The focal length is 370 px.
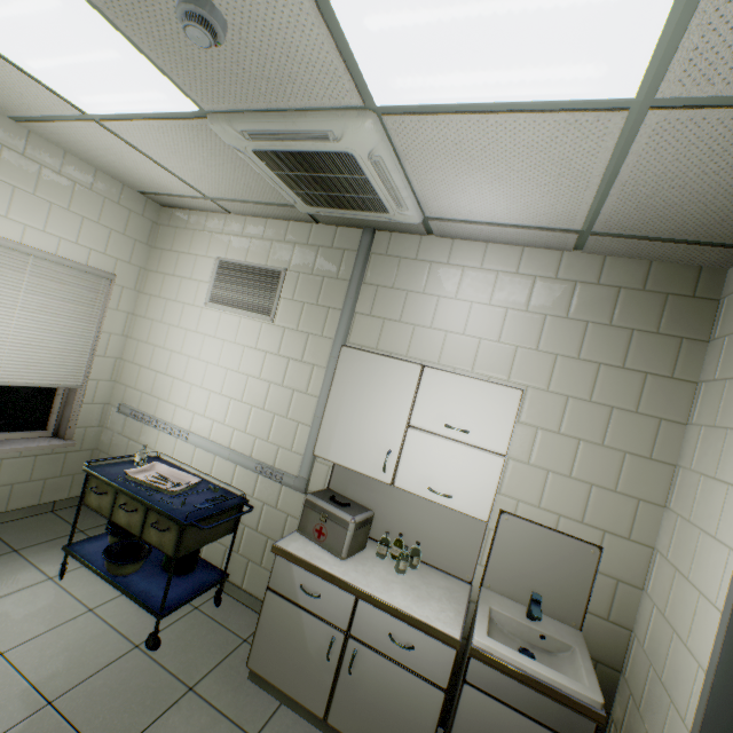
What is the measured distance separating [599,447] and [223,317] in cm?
320

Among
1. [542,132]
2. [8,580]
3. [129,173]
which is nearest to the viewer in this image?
[542,132]

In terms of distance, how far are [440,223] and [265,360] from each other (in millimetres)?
1843

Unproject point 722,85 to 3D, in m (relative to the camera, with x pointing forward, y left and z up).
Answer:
(1.10, -1.07, 0.85)

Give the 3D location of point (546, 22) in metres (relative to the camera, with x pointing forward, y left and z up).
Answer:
(1.06, -0.52, 0.99)

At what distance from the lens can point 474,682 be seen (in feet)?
6.23

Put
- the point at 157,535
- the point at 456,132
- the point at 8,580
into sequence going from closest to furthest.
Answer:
1. the point at 456,132
2. the point at 157,535
3. the point at 8,580

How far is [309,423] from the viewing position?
3043mm

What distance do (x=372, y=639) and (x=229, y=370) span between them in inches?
94.1

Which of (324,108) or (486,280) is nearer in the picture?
(324,108)

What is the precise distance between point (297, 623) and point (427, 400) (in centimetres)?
162

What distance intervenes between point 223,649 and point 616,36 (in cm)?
375

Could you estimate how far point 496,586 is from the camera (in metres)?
2.41

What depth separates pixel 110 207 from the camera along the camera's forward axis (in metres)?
3.49

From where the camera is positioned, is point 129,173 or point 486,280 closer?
point 486,280

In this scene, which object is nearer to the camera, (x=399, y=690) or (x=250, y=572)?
(x=399, y=690)

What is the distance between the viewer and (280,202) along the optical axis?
115 inches

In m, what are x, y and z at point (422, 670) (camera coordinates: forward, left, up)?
(2.00, -0.30, -1.66)

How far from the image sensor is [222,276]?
3520mm

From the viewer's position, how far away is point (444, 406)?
225 centimetres

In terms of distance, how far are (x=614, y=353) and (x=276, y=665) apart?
2.90 m

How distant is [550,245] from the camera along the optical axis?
244cm

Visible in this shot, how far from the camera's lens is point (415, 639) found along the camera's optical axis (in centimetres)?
203
